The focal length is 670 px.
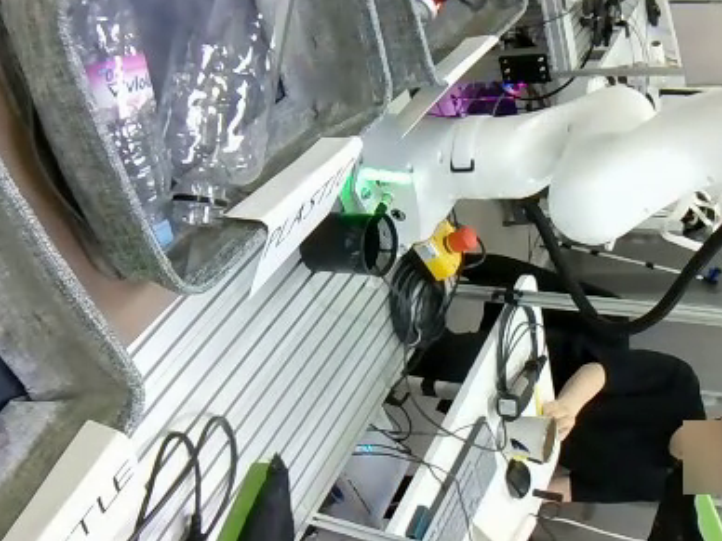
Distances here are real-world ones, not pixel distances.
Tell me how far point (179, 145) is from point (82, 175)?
0.120m

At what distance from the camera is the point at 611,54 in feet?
8.100

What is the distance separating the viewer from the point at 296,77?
2.031 feet

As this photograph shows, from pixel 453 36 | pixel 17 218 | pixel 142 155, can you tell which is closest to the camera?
pixel 17 218

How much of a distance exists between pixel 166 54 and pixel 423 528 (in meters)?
0.869

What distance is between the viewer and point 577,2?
2048 mm

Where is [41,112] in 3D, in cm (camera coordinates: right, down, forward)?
(-21.1, -10.7, 40.6)

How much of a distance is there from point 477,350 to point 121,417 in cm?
115.3

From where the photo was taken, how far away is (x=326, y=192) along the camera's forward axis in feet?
1.945

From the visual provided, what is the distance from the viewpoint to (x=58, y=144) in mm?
417

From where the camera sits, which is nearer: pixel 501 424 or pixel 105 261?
pixel 105 261

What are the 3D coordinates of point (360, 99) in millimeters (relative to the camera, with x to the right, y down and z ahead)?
(-2, -164, 632)

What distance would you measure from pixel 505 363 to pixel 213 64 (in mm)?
1029

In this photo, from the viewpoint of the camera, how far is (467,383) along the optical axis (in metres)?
1.302

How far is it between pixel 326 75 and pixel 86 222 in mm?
274

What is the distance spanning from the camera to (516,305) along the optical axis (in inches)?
56.93

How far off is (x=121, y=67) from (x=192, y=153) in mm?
97

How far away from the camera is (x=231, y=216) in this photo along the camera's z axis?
529 mm

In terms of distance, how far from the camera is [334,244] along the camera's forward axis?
790mm

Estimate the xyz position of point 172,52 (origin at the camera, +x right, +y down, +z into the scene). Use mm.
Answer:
(-153, -176, 513)

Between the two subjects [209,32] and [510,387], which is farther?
[510,387]

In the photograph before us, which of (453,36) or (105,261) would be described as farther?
(453,36)

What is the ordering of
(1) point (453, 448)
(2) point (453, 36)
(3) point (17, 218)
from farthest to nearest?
(1) point (453, 448)
(2) point (453, 36)
(3) point (17, 218)
